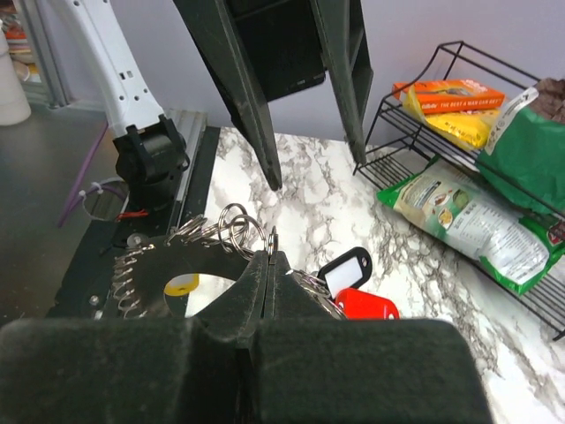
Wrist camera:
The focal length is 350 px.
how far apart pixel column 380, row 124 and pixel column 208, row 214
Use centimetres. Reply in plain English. The vector from pixel column 380, row 124 to pixel column 208, row 214 has a length of 44.6 cm.
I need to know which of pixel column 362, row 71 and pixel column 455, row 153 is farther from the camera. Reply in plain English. Of pixel column 362, row 71 and pixel column 455, row 153, the one sitting further away is pixel column 455, row 153.
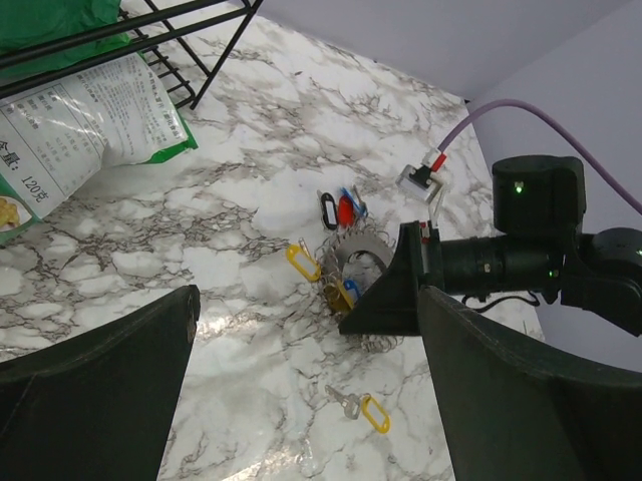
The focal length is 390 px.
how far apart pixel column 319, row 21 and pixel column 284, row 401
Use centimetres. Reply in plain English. The vector from pixel column 319, row 21 to pixel column 284, row 401 has a length of 51.9 cm.
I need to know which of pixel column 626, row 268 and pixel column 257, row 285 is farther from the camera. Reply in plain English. Of pixel column 626, row 268 and pixel column 257, row 285, the one sitting further away is pixel column 257, row 285.
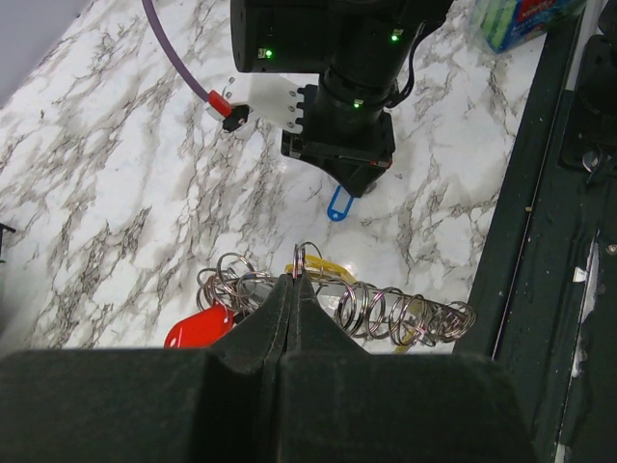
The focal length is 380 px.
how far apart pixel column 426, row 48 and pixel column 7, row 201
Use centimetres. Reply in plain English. The vector from pixel column 426, row 48 to pixel column 7, row 201 has a length of 59.4 cm.
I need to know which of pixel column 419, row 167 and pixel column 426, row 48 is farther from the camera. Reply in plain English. Of pixel column 419, row 167 and pixel column 426, row 48, the one sitting further away is pixel column 426, row 48.
